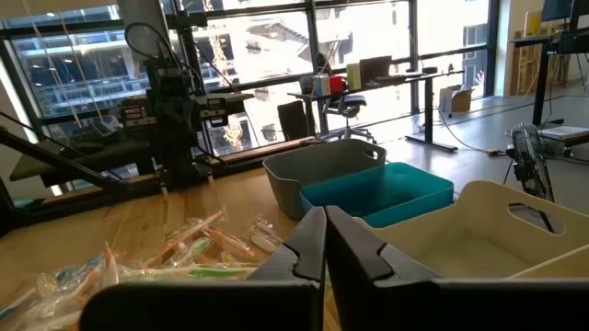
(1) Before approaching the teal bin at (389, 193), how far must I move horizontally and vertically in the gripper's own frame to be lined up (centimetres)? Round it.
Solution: 14 cm right; 16 cm down
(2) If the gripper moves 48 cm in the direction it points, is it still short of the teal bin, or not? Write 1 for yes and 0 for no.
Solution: 0
